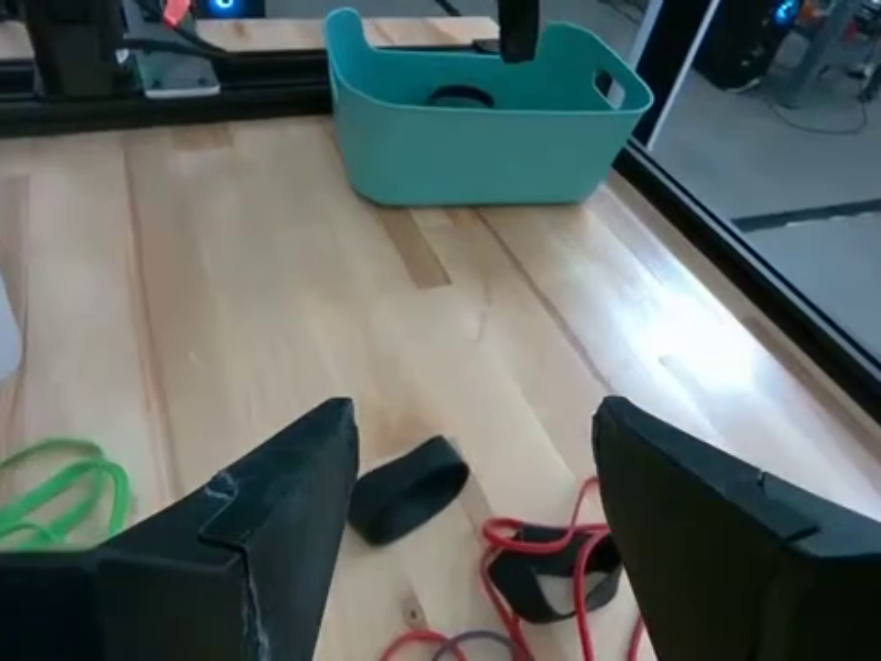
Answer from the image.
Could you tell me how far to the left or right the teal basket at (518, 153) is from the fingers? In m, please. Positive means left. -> -0.044
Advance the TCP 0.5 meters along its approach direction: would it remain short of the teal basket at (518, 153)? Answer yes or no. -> no
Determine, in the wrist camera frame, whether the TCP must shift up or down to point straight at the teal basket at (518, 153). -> up
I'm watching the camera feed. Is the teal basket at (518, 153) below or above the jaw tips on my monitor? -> above
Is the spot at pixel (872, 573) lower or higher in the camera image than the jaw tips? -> lower
